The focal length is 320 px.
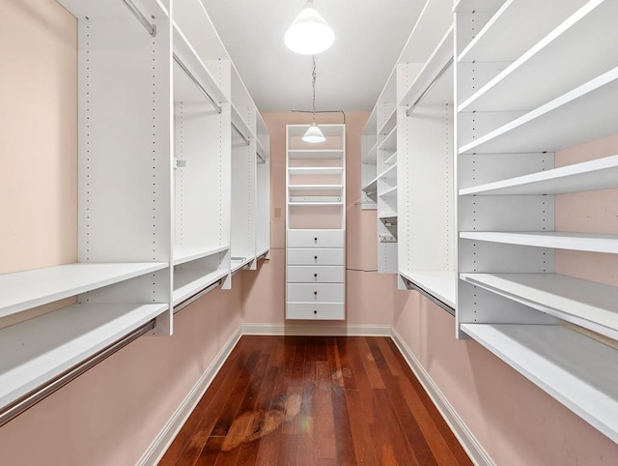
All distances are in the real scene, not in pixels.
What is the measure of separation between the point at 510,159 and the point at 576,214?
0.95 ft

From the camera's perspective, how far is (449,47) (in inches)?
54.3

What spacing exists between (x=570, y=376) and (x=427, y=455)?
1.23 metres

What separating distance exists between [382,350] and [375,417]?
1169 mm

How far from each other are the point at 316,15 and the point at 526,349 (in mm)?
1580

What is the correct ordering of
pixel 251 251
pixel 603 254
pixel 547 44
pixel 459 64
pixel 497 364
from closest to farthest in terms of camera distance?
pixel 547 44 → pixel 603 254 → pixel 459 64 → pixel 497 364 → pixel 251 251

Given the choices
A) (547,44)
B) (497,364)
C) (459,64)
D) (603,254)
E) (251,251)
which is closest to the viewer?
(547,44)

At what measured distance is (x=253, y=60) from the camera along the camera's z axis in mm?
2541

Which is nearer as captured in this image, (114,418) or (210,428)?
(114,418)

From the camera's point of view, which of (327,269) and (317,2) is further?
(327,269)

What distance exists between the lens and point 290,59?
8.26ft

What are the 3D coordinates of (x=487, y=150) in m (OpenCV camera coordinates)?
(0.65, -0.30, 1.16)

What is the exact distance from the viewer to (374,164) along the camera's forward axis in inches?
141

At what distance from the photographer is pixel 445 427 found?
76.1 inches

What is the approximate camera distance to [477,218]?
1215 millimetres

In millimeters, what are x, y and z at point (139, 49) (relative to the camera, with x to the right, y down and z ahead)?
(-619, -668, 1157)

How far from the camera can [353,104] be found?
342 cm

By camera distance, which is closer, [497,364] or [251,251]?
[497,364]

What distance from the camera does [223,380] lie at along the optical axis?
99.2 inches

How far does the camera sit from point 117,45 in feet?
3.76

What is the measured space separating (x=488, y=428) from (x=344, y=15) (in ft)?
8.10

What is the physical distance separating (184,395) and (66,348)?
151cm

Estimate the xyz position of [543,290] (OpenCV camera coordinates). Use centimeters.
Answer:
(72, 18, 97)
